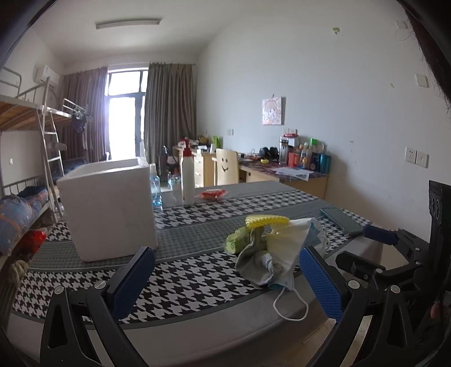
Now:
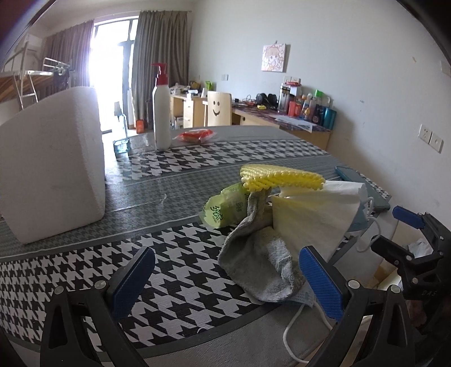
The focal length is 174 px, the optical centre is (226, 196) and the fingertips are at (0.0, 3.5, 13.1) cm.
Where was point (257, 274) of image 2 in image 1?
[257, 274]
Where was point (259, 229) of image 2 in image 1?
[257, 251]
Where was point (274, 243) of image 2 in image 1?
[265, 255]
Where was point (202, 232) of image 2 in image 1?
[224, 256]
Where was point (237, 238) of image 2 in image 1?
[245, 256]
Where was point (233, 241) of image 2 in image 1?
[243, 257]
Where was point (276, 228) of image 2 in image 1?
[268, 250]
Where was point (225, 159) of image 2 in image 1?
[235, 212]
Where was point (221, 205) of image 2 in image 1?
[235, 239]
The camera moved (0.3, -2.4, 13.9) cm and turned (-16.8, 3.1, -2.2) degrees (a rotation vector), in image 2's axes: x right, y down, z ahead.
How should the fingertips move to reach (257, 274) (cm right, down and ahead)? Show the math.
In image 1: (257, 274)
Lens distortion: small
With the camera's turn undone = (257, 274) rotated by (16.8, -3.1, 2.2) degrees = (243, 219)
Shift in y = 219 - 274 = -55 px
Pixels from centre = 219 - 196 = 23 px
Depth = (focal length * move down - pixels from centre * move ahead) / shift = (174 * (-2.4) - 23 * 13.9) / (-55) = (-417.6 - 319.7) / (-55) = -737.3 / (-55) = 13.4 cm
Right of the camera ≈ 2.6 cm
Down from the camera ≈ 6.5 cm
Offset = (right, down, depth) - fingertips = (2.6, 6.5, 13.4) - (0.0, 3.5, 13.1) = (2.6, 3.0, 0.3) cm
Between the fingers? no
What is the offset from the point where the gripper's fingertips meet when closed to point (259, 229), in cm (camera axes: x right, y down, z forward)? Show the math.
In image 1: (257, 251)
Lens distortion: too large to triangulate
Depth by eye ≈ 17.1 cm
Right of the camera = (x - centre x) * depth / focal length = (259 - 226) * 17.1 / 174 = 3.2 cm
Down from the camera = (y - centre y) * depth / focal length = (229 - 196) * 17.1 / 174 = 3.2 cm
Offset = (right, down, depth) - fingertips = (3.2, 3.2, 17.1) - (0.0, 3.5, 13.1) = (3.2, -0.3, 4.0) cm
Between the fingers? no
